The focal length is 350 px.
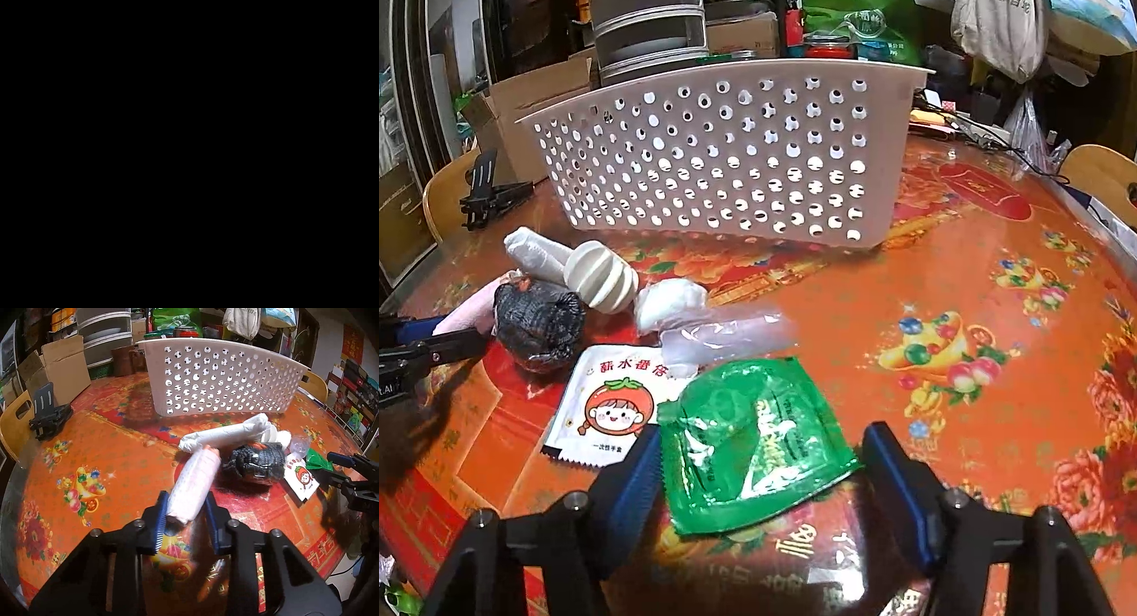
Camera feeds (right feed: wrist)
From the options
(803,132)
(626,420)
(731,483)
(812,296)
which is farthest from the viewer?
(812,296)

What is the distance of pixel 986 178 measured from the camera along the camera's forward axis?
14.22 inches

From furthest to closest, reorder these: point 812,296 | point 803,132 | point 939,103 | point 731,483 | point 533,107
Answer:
point 939,103, point 533,107, point 812,296, point 803,132, point 731,483

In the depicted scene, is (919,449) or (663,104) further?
(663,104)

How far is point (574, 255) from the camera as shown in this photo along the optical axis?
0.564 feet

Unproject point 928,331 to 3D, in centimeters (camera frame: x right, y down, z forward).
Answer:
(9.1, 1.1, 17.2)

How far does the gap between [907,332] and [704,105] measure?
0.164 meters

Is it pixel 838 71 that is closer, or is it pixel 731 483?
pixel 731 483

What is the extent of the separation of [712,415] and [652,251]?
0.546 ft

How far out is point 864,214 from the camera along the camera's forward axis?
0.196 meters

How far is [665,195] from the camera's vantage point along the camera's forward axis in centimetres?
22.6

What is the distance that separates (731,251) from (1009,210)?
0.293 meters

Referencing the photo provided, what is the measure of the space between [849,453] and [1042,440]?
98 mm

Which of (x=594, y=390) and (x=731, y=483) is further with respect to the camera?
(x=594, y=390)

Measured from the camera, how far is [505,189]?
0.399 meters

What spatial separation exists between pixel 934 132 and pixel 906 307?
498 millimetres

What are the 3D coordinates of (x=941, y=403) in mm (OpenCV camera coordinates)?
(82, 42, 137)

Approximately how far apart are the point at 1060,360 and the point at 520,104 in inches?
27.99

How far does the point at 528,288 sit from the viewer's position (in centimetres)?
15.6

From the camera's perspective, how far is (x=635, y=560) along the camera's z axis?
0.097 m

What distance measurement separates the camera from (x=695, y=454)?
4.39 inches

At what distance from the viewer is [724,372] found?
0.452 feet

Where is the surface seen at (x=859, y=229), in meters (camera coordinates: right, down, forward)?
(0.061, -0.048, 0.204)
